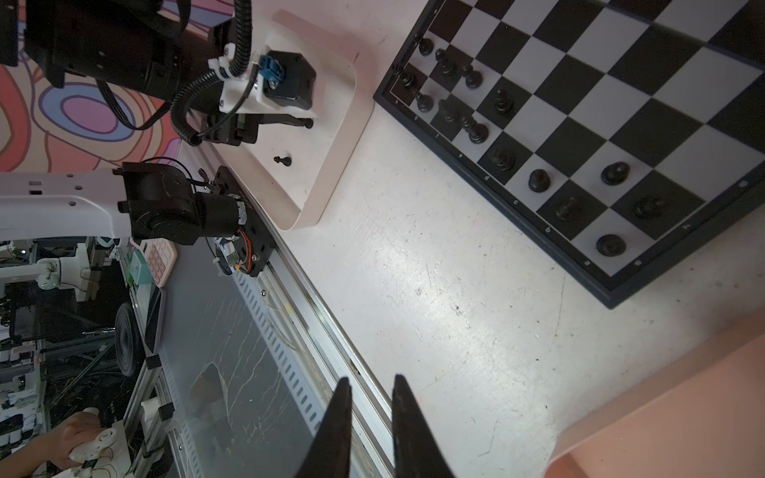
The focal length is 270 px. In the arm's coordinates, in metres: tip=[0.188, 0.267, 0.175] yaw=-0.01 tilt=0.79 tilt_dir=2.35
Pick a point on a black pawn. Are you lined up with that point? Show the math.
Black pawn: at (614, 173)
Spot straight below the gripper: (479, 311)
Offset right in the picture ~ 0.086 m
Offset up in the picture ~ 0.090 m
Picture right, in the arm's axes = (cos(yaw), sin(yaw)) = (cos(-0.01), sin(-0.01)) = (1.000, -0.010)
Picture up, in the arm's axes = (-sin(yaw), cos(yaw)) = (0.010, 1.000)
Move = offset right * picture right + offset up * picture up = 0.086 * (1.000, -0.010) + 0.090 * (0.010, 1.000) = (0.087, 0.089) m
Goal = tip + move = (0.188, 0.267) + (0.087, 0.089) = (0.275, 0.356) m
Distance to move = sqrt(0.087**2 + 0.089**2) = 0.124 m
Lined up (within 0.02 m)? 0.124 >= 0.02, so no
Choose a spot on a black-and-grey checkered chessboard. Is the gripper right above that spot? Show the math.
Black-and-grey checkered chessboard: at (633, 82)
Spot straight below the gripper: (479, 311)
Offset right in the picture ~ 0.097 m
Offset up in the picture ~ 0.139 m
Picture right, in the arm's axes = (cos(yaw), sin(yaw)) = (cos(-0.01), sin(-0.01)) = (1.000, -0.010)
Picture up, in the arm's axes = (-sin(yaw), cos(yaw)) = (0.010, 1.000)
Move = offset right * picture right + offset up * picture up = 0.097 * (1.000, -0.010) + 0.139 * (0.010, 1.000) = (0.098, 0.138) m
Goal = tip + move = (0.188, 0.267) + (0.098, 0.138) = (0.286, 0.405) m
Distance to move = sqrt(0.098**2 + 0.138**2) = 0.169 m
Lined up (within 0.02 m)? 0.169 >= 0.02, so no
